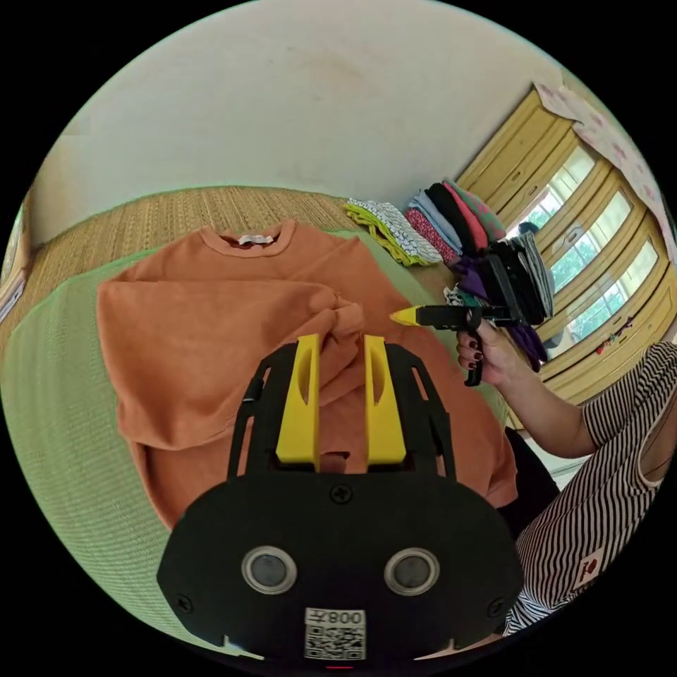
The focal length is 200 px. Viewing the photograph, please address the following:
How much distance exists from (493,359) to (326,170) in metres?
0.838

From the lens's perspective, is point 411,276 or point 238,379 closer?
point 238,379

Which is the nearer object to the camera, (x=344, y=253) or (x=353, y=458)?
(x=353, y=458)

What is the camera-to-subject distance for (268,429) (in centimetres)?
7.0

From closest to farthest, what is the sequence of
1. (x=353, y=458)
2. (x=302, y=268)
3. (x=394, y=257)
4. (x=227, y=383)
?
(x=227, y=383) < (x=353, y=458) < (x=302, y=268) < (x=394, y=257)

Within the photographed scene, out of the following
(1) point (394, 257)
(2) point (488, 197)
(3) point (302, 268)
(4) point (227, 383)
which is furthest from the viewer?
(2) point (488, 197)

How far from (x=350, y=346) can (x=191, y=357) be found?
0.745 ft

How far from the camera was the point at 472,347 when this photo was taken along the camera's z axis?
24.4 centimetres

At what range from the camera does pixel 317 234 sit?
18.10 inches

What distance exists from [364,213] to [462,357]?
24.06 inches

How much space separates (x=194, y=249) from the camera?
283 millimetres

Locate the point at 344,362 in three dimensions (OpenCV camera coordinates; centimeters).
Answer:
(0.5, 2.5, 29.8)

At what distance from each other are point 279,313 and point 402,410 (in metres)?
0.234

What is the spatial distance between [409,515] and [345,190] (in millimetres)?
1007

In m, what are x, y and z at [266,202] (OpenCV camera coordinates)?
(-0.222, -0.428, 0.475)

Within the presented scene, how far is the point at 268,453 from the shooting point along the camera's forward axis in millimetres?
63

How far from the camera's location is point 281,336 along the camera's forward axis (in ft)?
0.853

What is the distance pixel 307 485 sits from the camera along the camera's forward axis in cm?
4.9

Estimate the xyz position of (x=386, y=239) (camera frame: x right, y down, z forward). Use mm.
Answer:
(159, -371, 627)

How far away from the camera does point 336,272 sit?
408 mm

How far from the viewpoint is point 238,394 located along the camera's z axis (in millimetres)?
190

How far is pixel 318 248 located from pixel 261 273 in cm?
16.7

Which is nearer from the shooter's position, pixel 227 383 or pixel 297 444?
pixel 297 444
